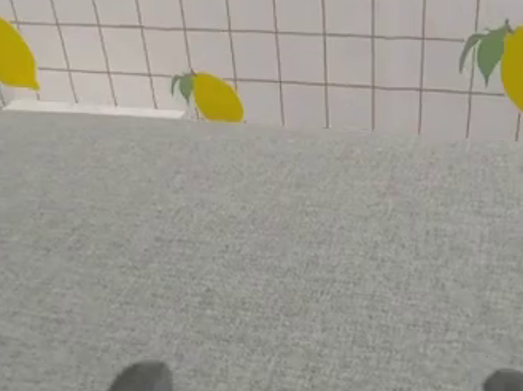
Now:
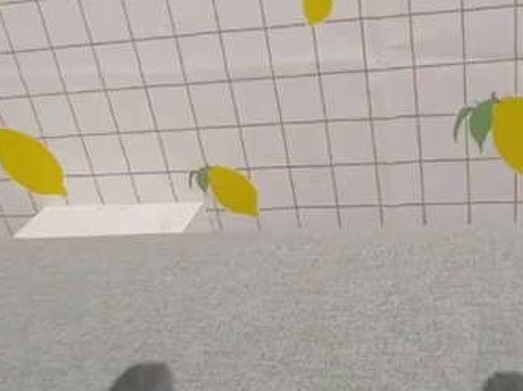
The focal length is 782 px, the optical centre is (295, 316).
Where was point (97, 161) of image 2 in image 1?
[74, 55]
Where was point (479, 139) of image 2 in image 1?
[485, 71]
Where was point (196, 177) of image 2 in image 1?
[179, 83]
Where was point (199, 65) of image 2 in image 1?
out of view
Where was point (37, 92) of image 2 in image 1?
out of view
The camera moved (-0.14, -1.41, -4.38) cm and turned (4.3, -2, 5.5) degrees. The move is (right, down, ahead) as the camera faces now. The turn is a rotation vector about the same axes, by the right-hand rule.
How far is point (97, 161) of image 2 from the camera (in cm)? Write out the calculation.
Same point in image 1: (74, 55)
Lens distortion: small
Corrected for the turn = (74, 55) rotated by (-4.3, 2, -5.5) degrees = (87, 141)
Parallax in y = 141 - 161 = -20 px
Pixels from centre = 141 - 316 = -175 px
Depth = (focal length * move down - pixels from centre * move ahead) / parallax = (782 * (-1.41) - (-175) * (-4.38)) / (-20) = (-1102.62 - 766.5) / (-20) = -1869.12 / (-20) = 93.5 cm
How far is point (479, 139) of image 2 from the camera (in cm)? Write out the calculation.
Same point in image 1: (485, 71)
Lens distortion: small
Corrected for the turn = (485, 71) rotated by (-4.3, 2, -5.5) degrees = (488, 114)
Parallax in y = 114 - 139 = -25 px
Pixels from centre = 114 - 316 = -202 px
Depth = (focal length * move down - pixels from centre * move ahead) / parallax = (782 * (-1.41) - (-202) * (-4.38)) / (-25) = (-1102.62 - 884.76) / (-25) = -1987.38 / (-25) = 79.5 cm
